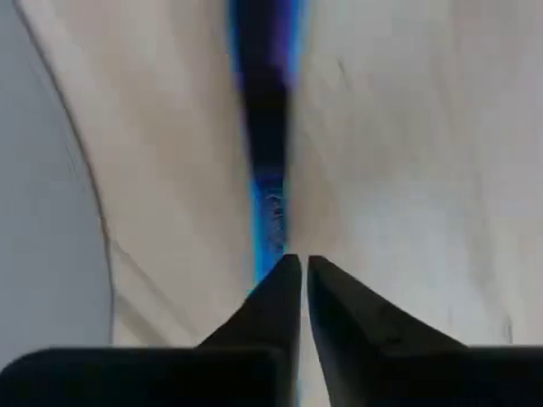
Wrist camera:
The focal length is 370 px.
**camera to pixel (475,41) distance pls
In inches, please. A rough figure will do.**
4 in

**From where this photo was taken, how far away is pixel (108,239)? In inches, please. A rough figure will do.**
5 in

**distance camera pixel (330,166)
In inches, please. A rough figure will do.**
4 in

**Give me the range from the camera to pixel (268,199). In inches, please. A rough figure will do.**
5 in

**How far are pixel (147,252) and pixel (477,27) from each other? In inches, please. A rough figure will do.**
5 in

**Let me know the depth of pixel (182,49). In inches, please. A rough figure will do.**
4 in

